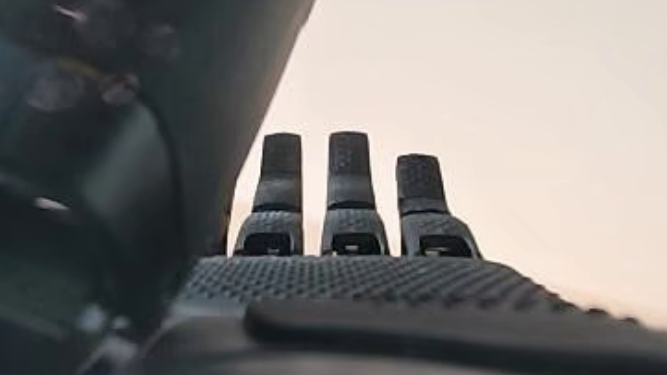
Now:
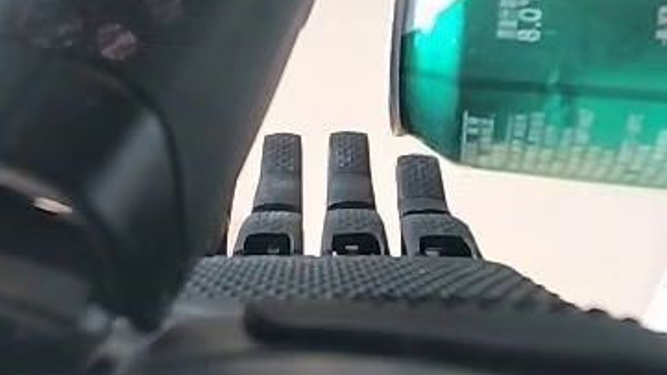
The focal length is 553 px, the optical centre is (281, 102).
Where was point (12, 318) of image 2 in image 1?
on the gripper
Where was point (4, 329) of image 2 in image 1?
on the gripper
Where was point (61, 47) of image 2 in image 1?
on the gripper
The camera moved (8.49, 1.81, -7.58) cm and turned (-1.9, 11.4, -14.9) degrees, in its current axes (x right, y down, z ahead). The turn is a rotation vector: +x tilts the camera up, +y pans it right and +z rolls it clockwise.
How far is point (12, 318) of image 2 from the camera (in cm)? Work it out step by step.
In image 1: it moves with the camera, so can't triangulate
Depth by eye ≈ 5.0 cm
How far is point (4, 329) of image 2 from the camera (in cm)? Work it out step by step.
In image 1: it moves with the camera, so can't triangulate
Depth by eye ≈ 5.0 cm
